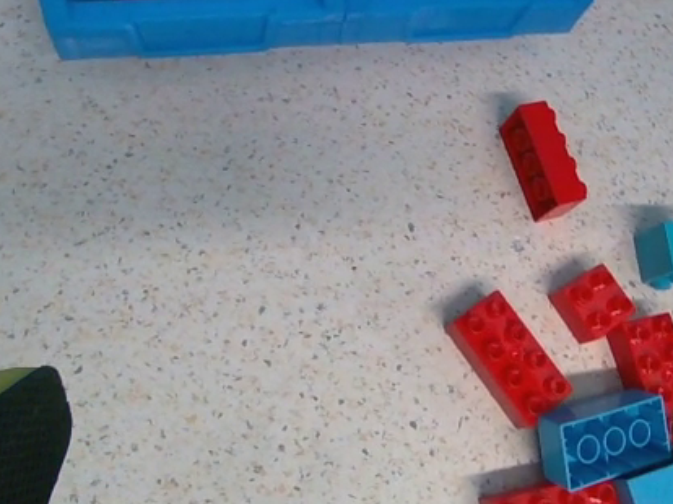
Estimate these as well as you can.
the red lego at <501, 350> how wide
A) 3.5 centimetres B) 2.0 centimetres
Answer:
A
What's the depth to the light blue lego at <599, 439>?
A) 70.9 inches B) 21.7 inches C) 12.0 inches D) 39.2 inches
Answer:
C
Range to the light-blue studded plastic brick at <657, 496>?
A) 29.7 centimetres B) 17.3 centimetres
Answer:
A
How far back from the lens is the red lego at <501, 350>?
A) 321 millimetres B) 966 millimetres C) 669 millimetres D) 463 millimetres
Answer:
A
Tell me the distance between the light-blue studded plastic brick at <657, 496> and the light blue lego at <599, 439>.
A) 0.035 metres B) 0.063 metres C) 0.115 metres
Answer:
A
